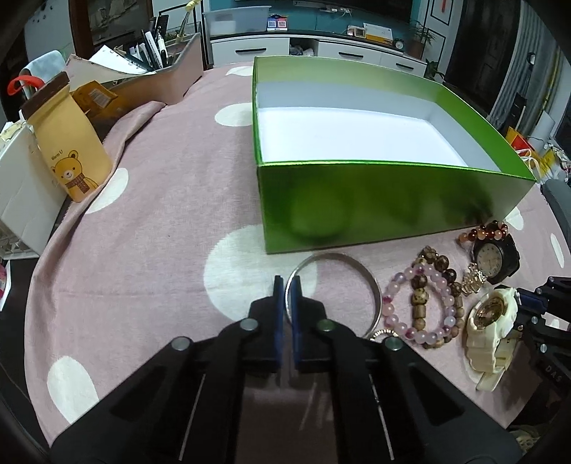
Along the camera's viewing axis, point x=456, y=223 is 145 mm out.
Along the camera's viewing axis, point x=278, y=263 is 138 mm out.
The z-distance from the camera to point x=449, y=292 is 120 mm.
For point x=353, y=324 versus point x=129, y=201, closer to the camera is point x=353, y=324.
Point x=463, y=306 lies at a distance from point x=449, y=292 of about 23 mm.
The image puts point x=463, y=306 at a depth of 118 mm.
